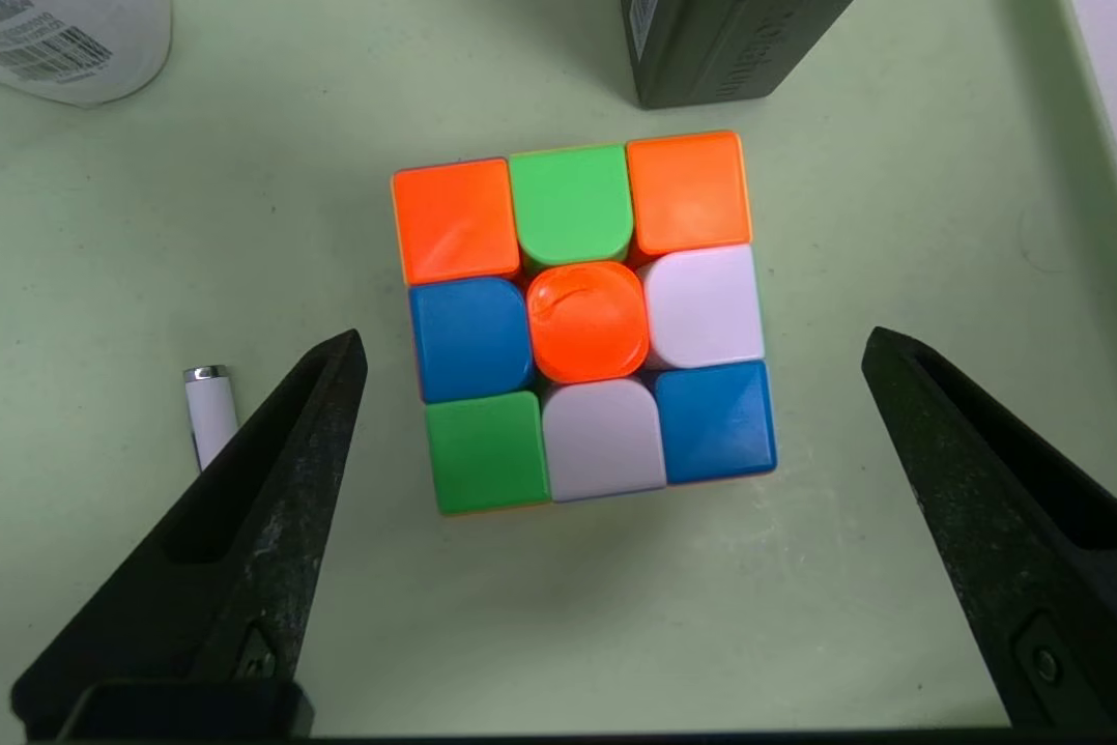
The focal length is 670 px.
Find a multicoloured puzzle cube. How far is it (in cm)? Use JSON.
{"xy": [588, 317], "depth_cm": 10.1}
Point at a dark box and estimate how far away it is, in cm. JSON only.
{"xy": [722, 48], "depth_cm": 12.8}
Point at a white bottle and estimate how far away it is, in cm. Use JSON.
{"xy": [50, 48], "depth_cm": 12.8}
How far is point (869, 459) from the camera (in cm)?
16.2
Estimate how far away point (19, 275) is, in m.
0.156
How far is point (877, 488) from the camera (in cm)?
16.2
